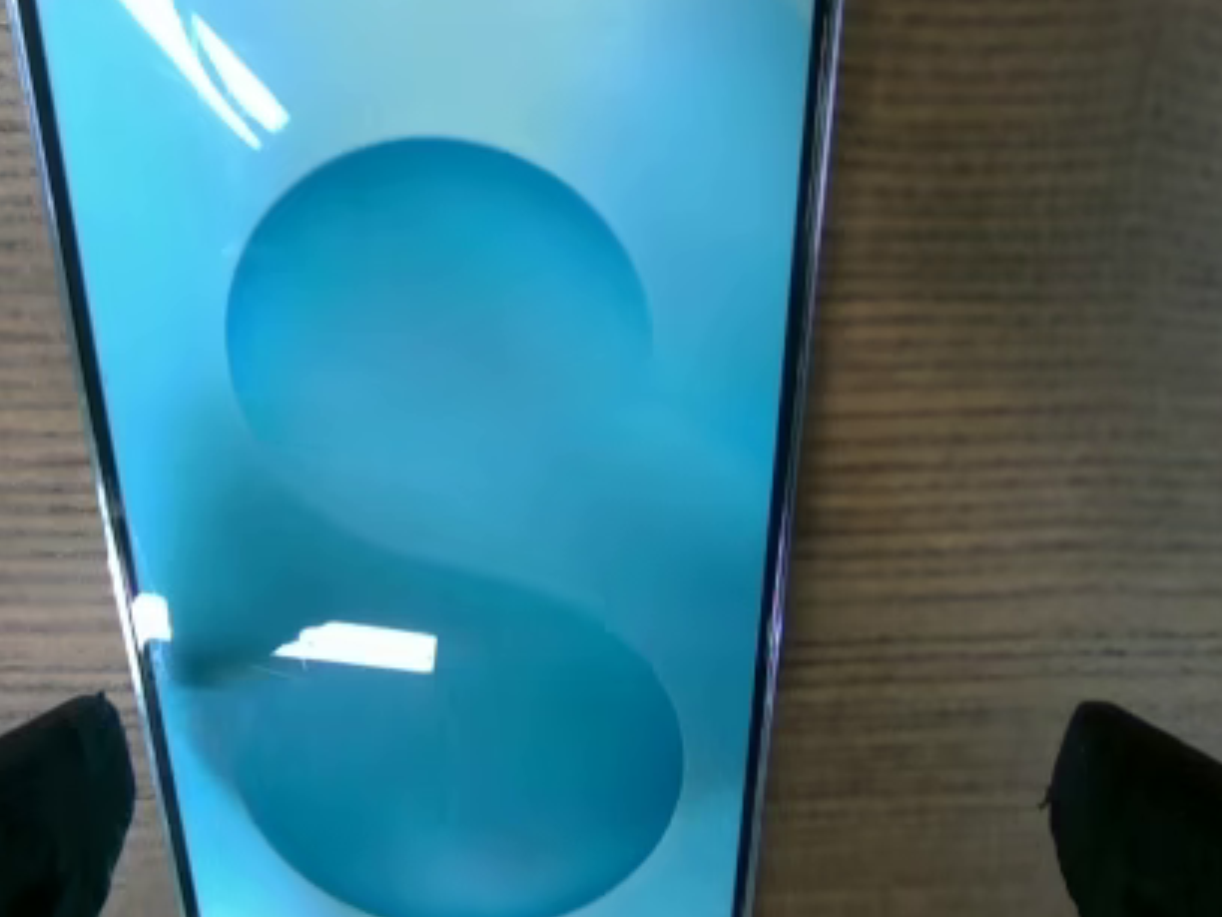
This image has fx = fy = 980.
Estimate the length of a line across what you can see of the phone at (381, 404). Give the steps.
True span ≈ 7.3 cm
Edge pixels: (88, 404), (801, 404)
Apparent span = 801 − 88 = 713 px
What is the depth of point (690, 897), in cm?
12.7
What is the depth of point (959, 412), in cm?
10.7
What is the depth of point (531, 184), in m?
0.09
